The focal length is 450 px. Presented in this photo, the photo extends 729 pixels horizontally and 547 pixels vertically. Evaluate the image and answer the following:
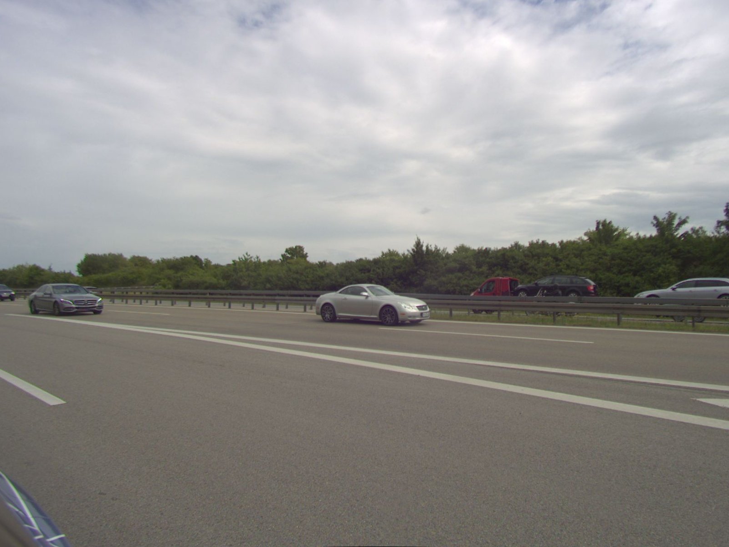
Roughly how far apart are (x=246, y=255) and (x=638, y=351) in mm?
76097

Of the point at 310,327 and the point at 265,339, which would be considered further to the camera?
the point at 310,327

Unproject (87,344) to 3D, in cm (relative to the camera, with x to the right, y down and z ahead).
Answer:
(-669, 166, 1123)

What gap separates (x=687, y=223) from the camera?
103ft

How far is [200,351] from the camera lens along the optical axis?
9859 millimetres

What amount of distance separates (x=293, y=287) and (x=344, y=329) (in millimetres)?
36443

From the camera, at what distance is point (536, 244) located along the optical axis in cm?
3920

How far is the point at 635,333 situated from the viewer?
12.1 metres

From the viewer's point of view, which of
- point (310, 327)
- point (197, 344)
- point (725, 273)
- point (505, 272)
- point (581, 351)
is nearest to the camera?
point (581, 351)

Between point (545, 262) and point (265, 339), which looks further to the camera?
point (545, 262)

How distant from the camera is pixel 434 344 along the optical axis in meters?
10.2

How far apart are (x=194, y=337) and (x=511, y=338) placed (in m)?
8.28

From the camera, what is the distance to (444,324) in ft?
53.1

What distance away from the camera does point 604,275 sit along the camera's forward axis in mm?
32211

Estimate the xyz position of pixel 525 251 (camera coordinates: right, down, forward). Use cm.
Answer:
(1422, -188, 3976)

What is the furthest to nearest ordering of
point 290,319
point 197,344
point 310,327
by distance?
1. point 290,319
2. point 310,327
3. point 197,344

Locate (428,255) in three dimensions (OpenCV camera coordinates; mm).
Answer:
(5870, -1596, 41359)

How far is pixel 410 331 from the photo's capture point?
13.3 metres

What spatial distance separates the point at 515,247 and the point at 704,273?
1403cm

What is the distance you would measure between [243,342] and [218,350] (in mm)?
1112

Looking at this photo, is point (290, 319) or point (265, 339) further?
point (290, 319)

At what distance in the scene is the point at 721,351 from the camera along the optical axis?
8.64 m

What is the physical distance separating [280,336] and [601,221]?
32259mm
